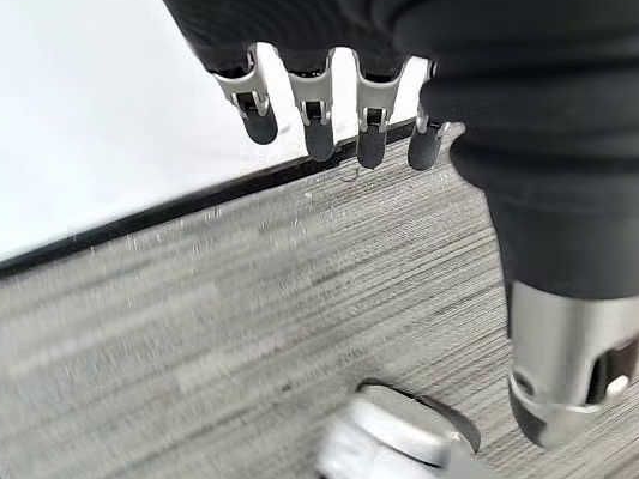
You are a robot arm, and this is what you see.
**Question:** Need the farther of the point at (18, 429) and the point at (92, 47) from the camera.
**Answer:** point at (18, 429)

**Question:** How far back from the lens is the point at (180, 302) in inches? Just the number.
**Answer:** 24.2

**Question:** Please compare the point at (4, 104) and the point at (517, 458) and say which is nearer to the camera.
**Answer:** point at (4, 104)

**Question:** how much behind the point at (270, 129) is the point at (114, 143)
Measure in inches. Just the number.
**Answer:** 11.8

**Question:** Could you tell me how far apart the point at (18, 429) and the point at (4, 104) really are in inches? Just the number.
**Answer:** 18.4

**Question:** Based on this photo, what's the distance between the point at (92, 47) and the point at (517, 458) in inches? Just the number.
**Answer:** 28.9

